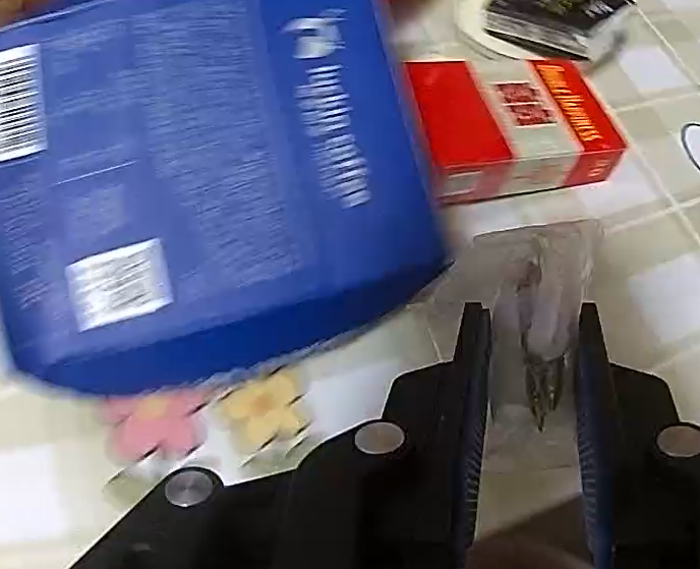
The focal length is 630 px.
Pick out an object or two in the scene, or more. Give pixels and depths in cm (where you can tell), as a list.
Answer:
- black packet (557, 12): 26.5 cm
- crumpled clear plastic wrapper (541, 297)
- red carton (521, 129): 22.9 cm
- blue box (195, 165): 18.9 cm

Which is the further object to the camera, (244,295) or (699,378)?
(699,378)

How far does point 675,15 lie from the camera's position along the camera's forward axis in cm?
31.3

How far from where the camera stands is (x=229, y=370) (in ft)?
0.64

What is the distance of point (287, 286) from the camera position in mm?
189

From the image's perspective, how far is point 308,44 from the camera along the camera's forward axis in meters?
0.19

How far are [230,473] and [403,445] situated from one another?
0.13 metres

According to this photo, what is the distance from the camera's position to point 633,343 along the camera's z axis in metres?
0.22

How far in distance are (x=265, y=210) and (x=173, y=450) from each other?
88mm

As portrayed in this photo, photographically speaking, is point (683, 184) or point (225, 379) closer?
point (225, 379)

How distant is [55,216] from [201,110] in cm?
5.9

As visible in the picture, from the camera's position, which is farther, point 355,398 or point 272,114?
point 355,398

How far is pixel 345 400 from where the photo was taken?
212 millimetres

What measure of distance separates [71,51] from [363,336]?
140 millimetres

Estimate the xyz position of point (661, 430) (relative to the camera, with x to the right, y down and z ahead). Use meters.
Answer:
(0.043, 0.022, 0.080)

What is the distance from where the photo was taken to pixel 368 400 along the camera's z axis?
0.696 feet

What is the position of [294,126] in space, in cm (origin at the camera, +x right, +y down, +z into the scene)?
(-1.8, -4.8, 19.2)

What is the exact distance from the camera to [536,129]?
23.0cm
